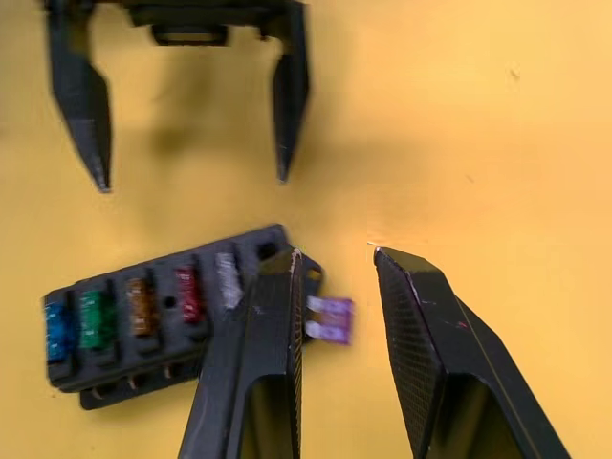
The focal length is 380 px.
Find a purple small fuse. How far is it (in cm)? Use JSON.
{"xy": [330, 315], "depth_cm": 14.6}
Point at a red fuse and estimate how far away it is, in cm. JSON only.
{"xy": [185, 274], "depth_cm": 15.2}
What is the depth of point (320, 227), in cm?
16.9
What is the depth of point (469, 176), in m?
0.177
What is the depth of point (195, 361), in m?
0.150
